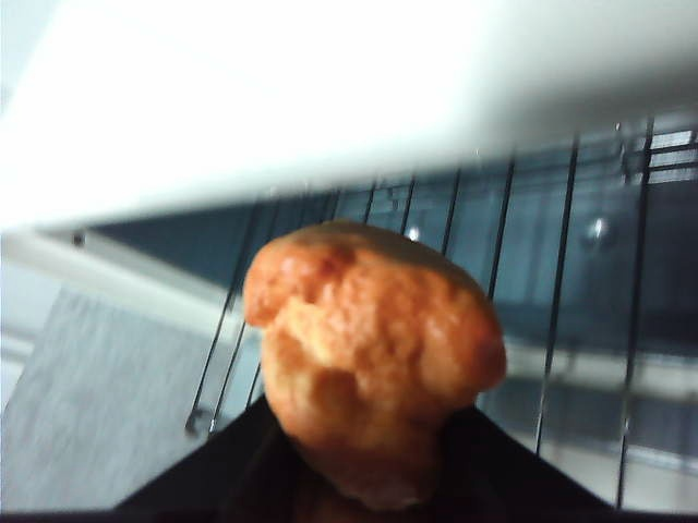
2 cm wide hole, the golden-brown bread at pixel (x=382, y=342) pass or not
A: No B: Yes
A
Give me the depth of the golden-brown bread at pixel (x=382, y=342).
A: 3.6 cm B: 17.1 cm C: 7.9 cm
C
